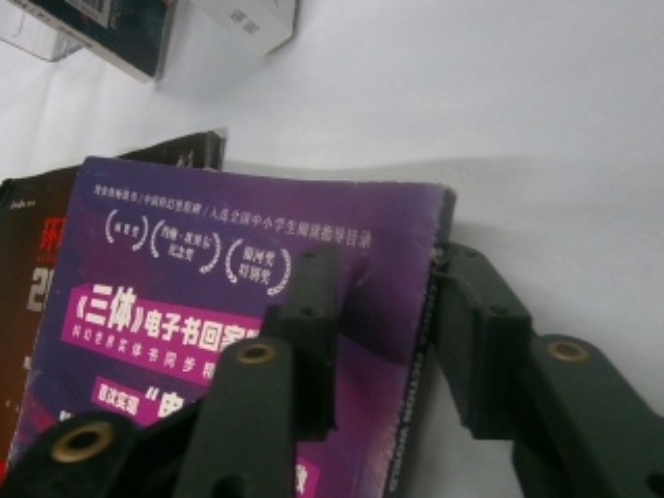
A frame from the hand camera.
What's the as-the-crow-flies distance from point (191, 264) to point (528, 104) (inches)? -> 4.0 inches
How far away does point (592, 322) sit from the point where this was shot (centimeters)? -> 9.1 centimeters
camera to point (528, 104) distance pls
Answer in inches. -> 4.2 inches
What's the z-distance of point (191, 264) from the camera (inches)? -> 5.4 inches
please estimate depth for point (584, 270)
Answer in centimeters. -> 9.3 centimeters
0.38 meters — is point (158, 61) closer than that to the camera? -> Yep
